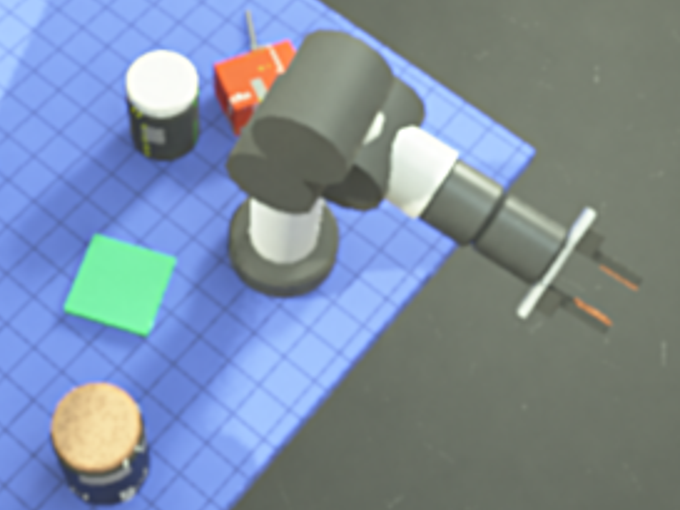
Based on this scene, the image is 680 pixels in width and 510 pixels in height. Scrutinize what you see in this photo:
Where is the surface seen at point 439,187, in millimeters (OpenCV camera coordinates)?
(75, -51, 953)

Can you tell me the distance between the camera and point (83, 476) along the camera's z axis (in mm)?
965

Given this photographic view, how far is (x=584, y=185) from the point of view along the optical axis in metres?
2.293

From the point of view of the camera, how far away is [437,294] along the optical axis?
217.5cm

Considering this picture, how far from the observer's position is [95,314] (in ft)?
3.656

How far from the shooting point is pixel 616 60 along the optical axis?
7.933ft

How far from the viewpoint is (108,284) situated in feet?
3.700

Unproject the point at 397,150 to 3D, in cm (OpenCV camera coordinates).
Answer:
(4.3, -7.9, 95.1)

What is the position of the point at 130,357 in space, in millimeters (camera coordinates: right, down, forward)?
(-187, 91, 1110)

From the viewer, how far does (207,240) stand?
1166 millimetres

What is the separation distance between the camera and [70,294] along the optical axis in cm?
112.0

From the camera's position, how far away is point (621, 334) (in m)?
2.172
